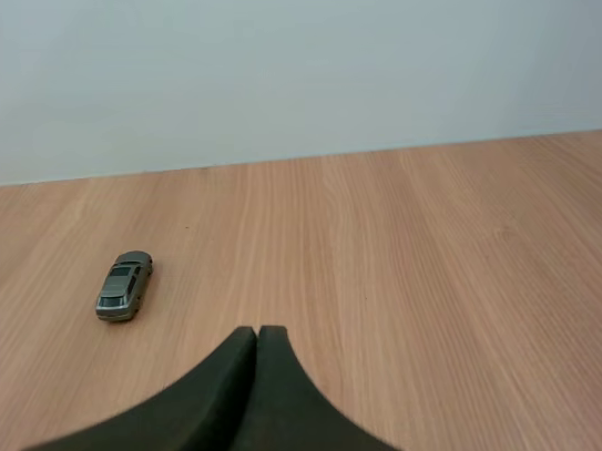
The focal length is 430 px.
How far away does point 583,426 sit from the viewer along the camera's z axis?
0.681 ft

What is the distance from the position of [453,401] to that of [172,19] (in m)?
0.389

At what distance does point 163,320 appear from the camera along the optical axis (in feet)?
0.972

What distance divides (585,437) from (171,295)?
0.866ft

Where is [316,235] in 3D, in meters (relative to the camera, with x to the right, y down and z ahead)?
(0.013, 0.008, 0.359)

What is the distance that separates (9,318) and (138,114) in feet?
0.767

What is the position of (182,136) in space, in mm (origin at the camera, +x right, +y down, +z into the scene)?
(-128, -96, 466)

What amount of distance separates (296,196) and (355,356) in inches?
7.62

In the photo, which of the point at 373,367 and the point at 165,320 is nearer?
the point at 373,367

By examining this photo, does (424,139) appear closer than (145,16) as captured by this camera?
No

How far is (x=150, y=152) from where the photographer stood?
476mm

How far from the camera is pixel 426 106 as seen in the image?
17.71 inches

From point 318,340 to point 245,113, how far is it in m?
0.273

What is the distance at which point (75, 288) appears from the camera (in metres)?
0.334

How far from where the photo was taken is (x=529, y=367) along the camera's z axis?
9.35 inches

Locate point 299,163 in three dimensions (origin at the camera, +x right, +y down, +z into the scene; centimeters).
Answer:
(-0.1, -6.8, 47.0)

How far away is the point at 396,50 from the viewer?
41.6 cm

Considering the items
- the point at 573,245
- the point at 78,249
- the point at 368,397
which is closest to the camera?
the point at 368,397

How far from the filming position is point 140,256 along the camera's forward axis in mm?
334

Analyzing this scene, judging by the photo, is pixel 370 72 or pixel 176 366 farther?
pixel 370 72

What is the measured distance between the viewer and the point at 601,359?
0.774 feet

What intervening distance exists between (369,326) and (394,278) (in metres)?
0.048

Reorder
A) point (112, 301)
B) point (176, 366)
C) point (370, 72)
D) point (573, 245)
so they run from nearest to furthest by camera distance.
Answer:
point (176, 366) → point (112, 301) → point (573, 245) → point (370, 72)
